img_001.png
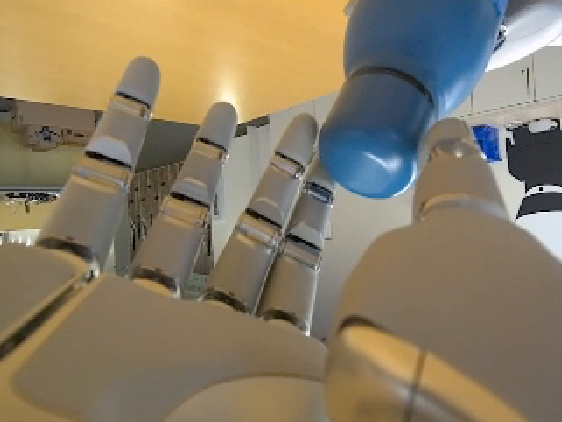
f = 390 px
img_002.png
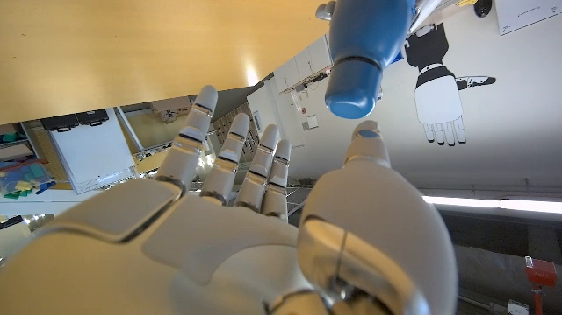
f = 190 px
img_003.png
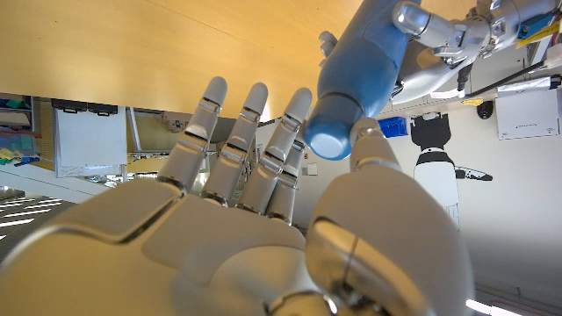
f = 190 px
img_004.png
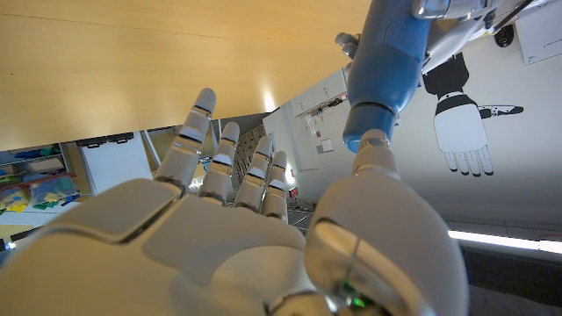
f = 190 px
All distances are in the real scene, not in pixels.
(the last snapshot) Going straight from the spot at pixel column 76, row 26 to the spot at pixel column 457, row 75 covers 3.891 metres.
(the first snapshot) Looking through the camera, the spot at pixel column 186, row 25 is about 0.856 metres away.
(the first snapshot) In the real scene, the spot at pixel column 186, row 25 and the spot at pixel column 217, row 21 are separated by 0.072 metres, point to point.
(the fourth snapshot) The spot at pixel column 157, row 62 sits 0.625 metres from the camera.
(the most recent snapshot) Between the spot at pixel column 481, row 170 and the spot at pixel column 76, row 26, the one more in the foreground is the spot at pixel column 76, row 26.
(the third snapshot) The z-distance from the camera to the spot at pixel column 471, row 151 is 2.753 metres.
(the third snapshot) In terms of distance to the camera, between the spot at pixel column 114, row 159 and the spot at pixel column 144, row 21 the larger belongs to the spot at pixel column 114, row 159.
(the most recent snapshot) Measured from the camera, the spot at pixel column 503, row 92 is 2.513 metres away.
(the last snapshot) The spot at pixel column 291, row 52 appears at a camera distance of 0.817 metres.
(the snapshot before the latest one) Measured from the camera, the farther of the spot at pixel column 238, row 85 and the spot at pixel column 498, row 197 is the spot at pixel column 498, row 197.
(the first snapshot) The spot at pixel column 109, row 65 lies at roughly 1.064 metres from the camera.
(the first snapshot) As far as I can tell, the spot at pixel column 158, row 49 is 0.983 metres from the camera.
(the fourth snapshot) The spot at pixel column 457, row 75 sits 2.766 metres from the camera.
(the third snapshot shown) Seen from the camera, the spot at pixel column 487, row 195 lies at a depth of 2.717 metres.
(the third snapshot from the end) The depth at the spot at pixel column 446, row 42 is 2.714 metres.
